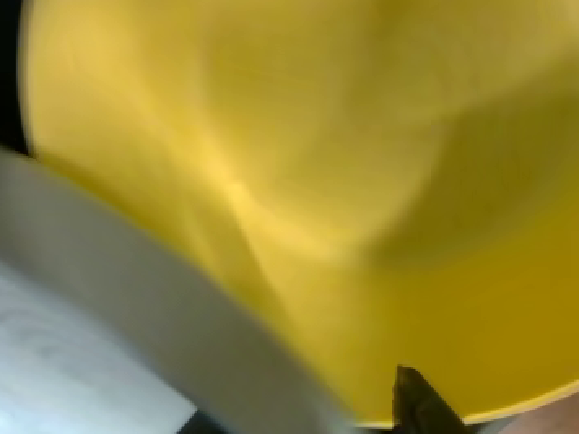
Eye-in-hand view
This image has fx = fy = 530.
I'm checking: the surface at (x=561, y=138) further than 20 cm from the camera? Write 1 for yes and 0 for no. 0
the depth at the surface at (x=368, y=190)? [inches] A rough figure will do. 5 in
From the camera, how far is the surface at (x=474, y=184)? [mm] 129 mm
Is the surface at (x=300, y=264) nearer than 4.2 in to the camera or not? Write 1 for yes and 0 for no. 0
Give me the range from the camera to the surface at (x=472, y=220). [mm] 133 mm
